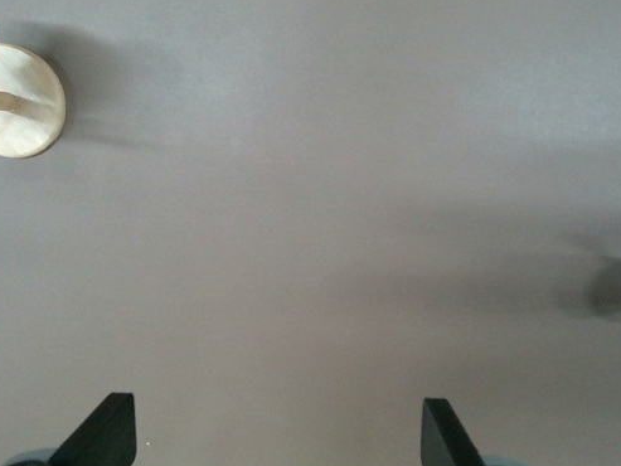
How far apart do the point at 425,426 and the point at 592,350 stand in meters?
0.614

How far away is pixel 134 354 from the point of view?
25.68 inches

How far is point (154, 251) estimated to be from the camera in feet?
2.048

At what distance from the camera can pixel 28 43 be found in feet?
1.886

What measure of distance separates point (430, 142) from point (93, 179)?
0.417 metres

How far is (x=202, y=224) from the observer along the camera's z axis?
617 millimetres

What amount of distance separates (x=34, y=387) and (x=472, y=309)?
0.603 meters

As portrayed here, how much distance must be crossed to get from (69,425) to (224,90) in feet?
1.661

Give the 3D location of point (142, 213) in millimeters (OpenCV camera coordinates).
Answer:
(-211, -24, 615)

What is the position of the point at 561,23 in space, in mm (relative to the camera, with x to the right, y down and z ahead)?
(291, -244, 567)

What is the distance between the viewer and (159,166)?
23.73 inches

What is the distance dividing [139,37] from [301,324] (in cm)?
40.4

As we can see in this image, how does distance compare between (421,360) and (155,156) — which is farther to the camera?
(421,360)

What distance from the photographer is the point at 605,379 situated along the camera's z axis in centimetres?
65.5

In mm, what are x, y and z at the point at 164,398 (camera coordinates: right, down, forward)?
(-201, 228, 665)

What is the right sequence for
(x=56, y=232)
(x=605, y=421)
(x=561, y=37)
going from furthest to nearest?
(x=605, y=421), (x=56, y=232), (x=561, y=37)

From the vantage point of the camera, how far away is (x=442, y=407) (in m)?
0.142

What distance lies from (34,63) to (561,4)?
61.4 cm

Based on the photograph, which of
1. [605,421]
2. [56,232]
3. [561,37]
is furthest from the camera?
[605,421]

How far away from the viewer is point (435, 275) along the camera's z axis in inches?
24.72

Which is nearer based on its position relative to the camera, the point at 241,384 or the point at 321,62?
the point at 321,62

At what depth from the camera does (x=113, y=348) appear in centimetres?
65.1
